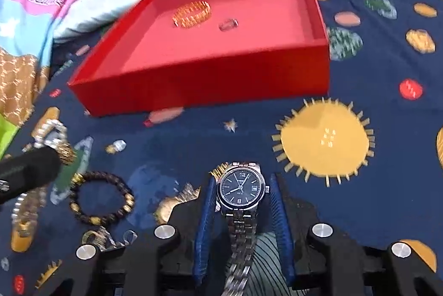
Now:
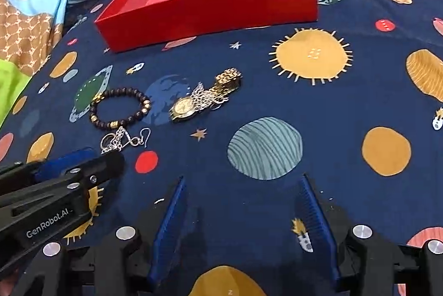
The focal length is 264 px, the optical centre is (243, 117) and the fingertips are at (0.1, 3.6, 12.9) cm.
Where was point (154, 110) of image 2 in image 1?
[138, 208]
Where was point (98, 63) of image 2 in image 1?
[80, 126]
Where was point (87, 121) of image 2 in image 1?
[68, 209]
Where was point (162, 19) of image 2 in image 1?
[144, 86]
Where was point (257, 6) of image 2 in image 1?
[258, 75]
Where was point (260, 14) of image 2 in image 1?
[262, 85]
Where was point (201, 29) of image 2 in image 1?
[191, 101]
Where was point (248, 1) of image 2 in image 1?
[246, 70]
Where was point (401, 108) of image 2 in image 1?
[429, 209]
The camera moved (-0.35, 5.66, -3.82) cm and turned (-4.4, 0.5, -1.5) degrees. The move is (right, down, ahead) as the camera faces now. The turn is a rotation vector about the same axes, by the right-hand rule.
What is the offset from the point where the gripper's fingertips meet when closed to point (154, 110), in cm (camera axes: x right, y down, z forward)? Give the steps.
Same point in image 1: (138, 208)
Lens distortion: too large to triangulate
Depth by eye ~ 21.5 cm
Right of the camera ~ -7.6 cm
Down from the camera ~ -0.6 cm
From the fingertips = (right, down, depth) - fingertips = (-7.6, -0.6, 21.5) - (0.1, 3.6, 12.9) = (-7.7, -4.2, 8.6) cm
Would the fingertips close on that exact spot? no
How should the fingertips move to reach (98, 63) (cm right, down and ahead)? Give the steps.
Same point in image 1: (80, 126)
Lens distortion: too large to triangulate
Depth by eye ~ 28.6 cm
Right of the camera ~ -17.8 cm
Down from the camera ~ -6.7 cm
From the fingertips = (right, down, depth) - fingertips = (-17.8, -6.7, 28.6) - (0.1, 3.6, 12.9) = (-17.9, -10.3, 15.7) cm
Would the fingertips close on that exact spot? no
